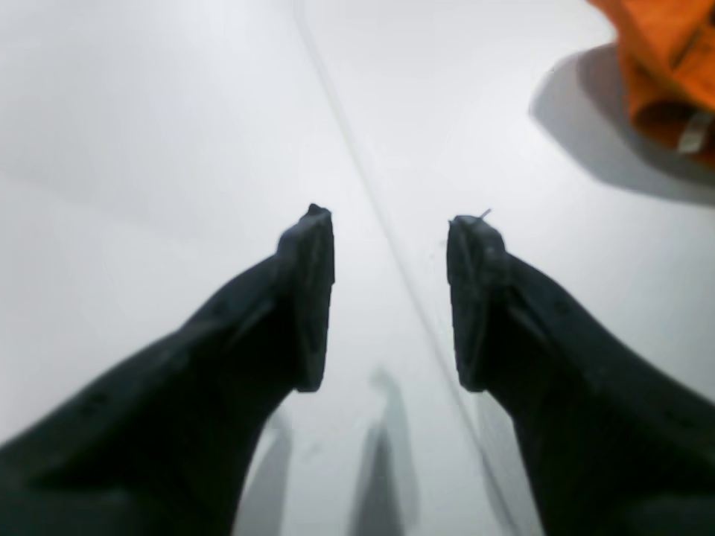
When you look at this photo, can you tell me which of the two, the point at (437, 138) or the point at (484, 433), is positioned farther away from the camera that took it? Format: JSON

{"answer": "point at (437, 138)"}

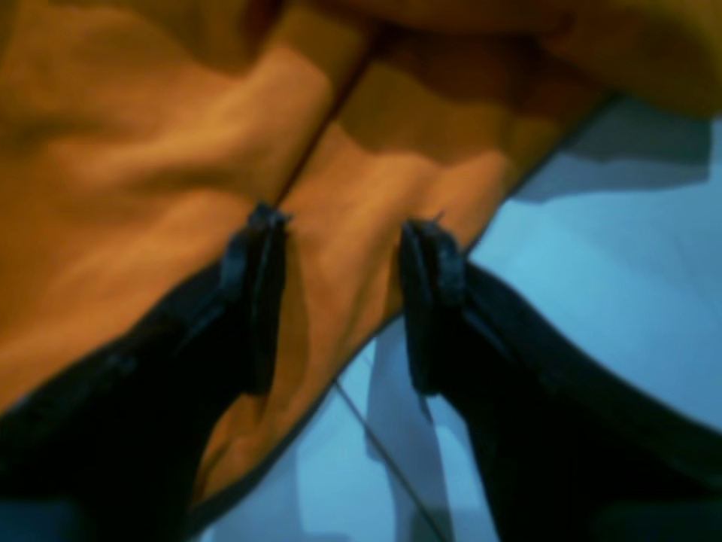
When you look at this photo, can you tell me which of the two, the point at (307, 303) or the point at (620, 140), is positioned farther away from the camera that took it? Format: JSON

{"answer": "point at (620, 140)"}

